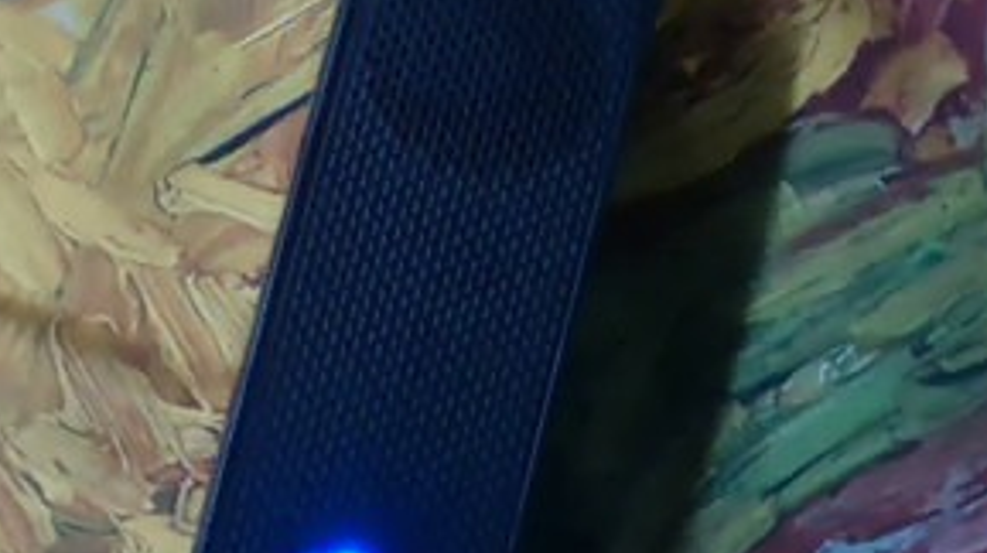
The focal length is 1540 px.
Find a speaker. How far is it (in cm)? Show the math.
Location: (500, 5)
Opposite edges: (289, 209), (580, 285)
Apparent size = sqrt((580 - 289)**2 + (285 - 209)**2) = 301 px
Real size ~ 5.5 cm
Distance = focal length * real size / apparent size = 1540 * 5.5 / 301 = 28.1 cm
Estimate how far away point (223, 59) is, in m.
0.341
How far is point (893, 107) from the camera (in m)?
0.333
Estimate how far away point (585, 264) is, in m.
0.285
